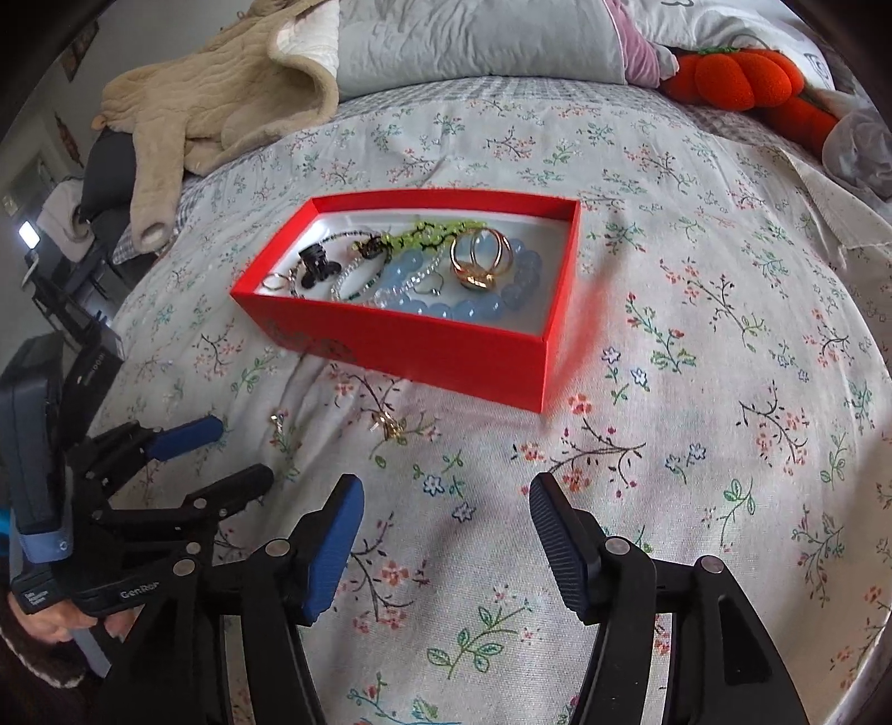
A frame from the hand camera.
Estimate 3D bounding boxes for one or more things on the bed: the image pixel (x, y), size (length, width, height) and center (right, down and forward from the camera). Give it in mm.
- red box: [510, 368], [186, 100, 51], [-27, -47, 183] mm

